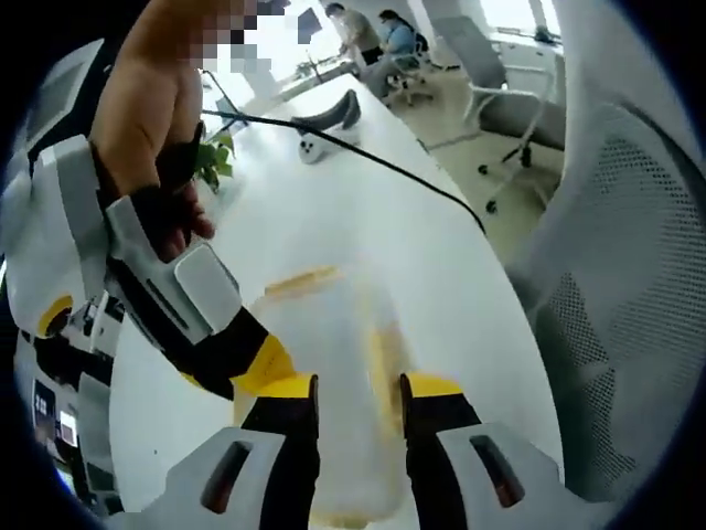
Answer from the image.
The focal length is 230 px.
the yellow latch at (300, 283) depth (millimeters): 274
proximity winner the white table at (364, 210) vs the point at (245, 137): white table at (364, 210)
